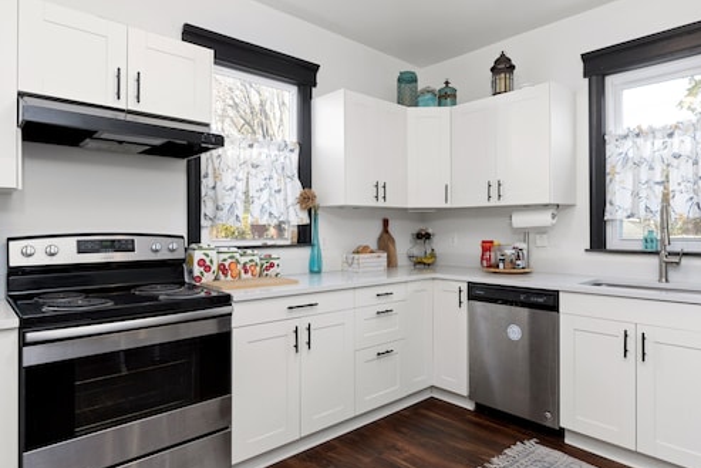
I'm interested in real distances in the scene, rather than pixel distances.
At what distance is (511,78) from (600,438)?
2.36 m

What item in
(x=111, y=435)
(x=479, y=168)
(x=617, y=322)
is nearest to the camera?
(x=111, y=435)

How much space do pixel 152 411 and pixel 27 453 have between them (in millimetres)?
421

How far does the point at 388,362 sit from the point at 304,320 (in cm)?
75

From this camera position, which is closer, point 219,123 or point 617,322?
point 617,322

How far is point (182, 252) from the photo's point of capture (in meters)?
2.59

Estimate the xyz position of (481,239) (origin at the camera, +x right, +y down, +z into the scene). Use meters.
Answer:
(1.07, 0.05, 3.67)

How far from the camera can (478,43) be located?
11.8 ft

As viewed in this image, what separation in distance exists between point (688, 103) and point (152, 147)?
306 centimetres

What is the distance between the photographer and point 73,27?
2052 mm

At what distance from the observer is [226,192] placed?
2.92 meters

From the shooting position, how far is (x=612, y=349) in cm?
234

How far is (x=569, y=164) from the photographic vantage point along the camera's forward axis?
3043 mm

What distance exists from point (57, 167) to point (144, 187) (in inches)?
15.8

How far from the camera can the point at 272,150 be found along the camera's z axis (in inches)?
124

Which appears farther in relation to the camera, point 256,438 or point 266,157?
point 266,157

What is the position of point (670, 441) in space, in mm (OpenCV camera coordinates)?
(1542, 1000, 2127)

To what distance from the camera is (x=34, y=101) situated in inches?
77.6

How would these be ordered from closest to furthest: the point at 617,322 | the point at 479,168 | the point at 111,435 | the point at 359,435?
the point at 111,435
the point at 617,322
the point at 359,435
the point at 479,168

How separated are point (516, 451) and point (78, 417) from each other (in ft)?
6.95

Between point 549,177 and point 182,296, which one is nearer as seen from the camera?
point 182,296

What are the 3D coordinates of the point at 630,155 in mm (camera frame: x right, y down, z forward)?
(1793, -501, 2836)

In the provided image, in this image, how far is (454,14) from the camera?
10.2ft
